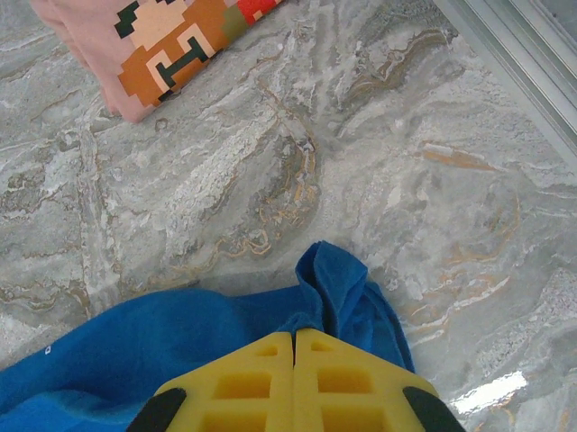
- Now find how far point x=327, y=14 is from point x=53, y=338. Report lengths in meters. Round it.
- about 0.38 m
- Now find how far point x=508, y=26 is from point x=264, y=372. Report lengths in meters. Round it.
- about 0.29 m
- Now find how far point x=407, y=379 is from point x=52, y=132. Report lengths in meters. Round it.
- about 0.40 m
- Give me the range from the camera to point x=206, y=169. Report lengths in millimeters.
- about 299 mm
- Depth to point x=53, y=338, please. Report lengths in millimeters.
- about 336 mm
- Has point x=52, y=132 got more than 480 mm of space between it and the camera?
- no
